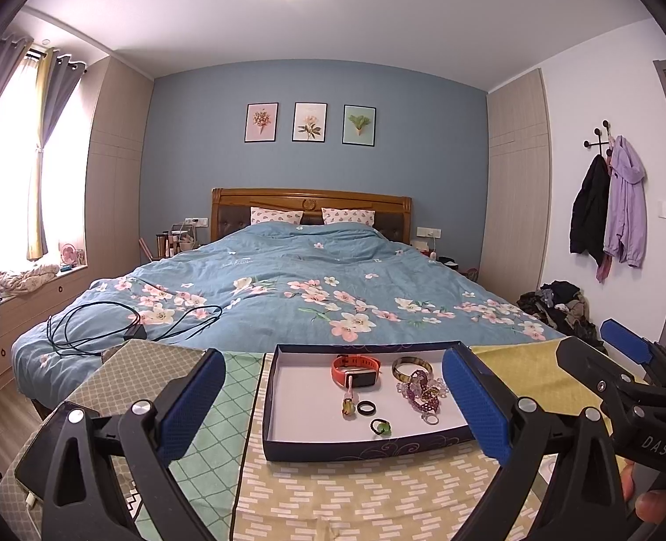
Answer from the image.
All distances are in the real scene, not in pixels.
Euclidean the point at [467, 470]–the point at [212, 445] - 0.26 m
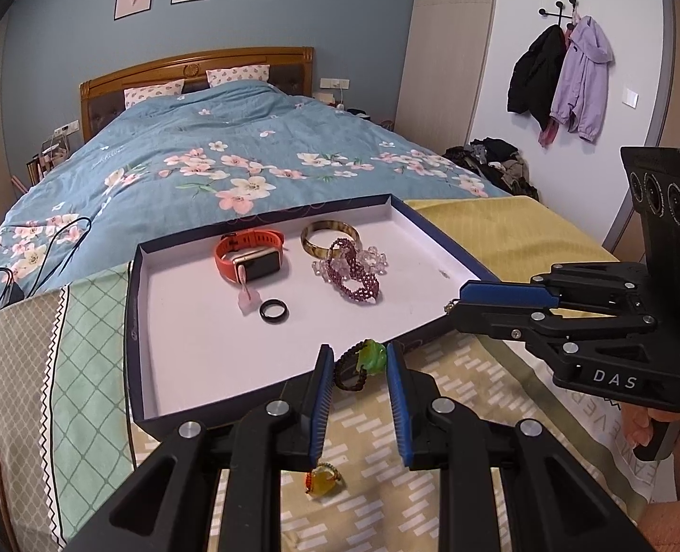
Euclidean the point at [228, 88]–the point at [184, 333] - 1.86 m
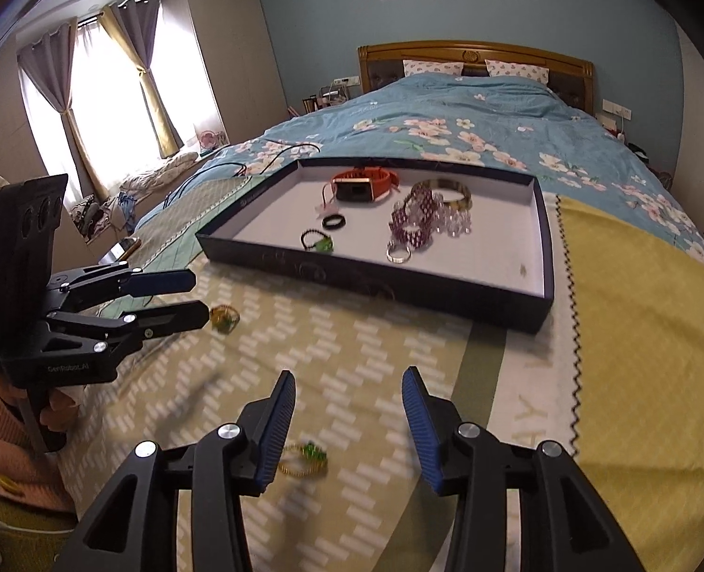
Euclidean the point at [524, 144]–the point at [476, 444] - 0.92 m
